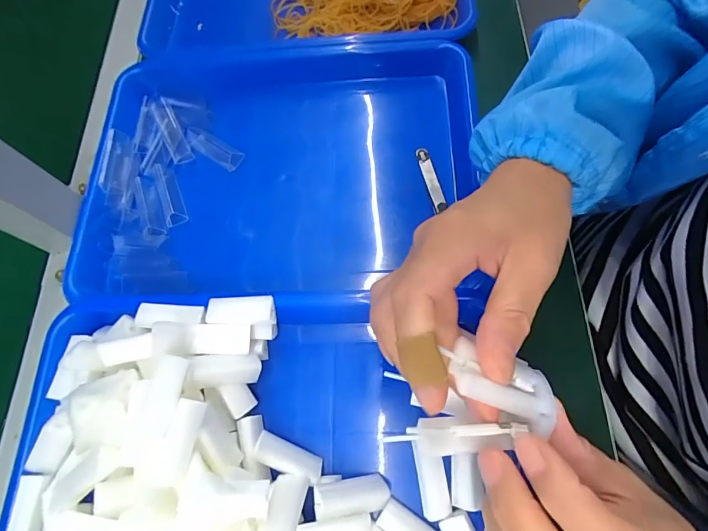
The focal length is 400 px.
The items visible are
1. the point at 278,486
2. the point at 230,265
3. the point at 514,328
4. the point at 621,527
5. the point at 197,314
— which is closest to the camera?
the point at 621,527

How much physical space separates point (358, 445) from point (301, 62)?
0.34 m

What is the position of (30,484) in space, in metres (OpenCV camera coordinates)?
(-0.209, 0.142, 0.260)

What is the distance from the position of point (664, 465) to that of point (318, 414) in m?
0.26

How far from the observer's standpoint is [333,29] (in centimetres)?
40.0

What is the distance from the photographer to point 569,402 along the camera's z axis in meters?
0.29

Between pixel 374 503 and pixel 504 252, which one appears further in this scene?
pixel 374 503

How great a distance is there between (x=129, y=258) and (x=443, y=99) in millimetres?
307

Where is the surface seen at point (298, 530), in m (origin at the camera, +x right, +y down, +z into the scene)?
(-0.030, 0.143, 0.216)

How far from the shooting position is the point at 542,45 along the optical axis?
0.839ft

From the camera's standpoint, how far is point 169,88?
39.1 cm

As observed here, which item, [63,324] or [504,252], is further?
[63,324]

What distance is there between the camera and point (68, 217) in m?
0.33

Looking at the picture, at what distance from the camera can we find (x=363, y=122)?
0.37 meters

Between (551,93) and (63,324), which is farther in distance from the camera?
(63,324)

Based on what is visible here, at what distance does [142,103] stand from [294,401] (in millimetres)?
315

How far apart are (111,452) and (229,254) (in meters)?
0.16

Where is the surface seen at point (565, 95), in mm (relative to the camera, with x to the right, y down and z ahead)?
(115, -93, 219)

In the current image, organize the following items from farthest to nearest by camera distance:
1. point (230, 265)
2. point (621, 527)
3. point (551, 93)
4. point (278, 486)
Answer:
point (230, 265)
point (278, 486)
point (551, 93)
point (621, 527)

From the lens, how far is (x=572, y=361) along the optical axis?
0.29 metres

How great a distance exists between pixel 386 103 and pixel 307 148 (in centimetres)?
8.9

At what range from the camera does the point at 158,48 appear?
39.0 centimetres

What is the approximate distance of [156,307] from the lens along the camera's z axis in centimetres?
28.6
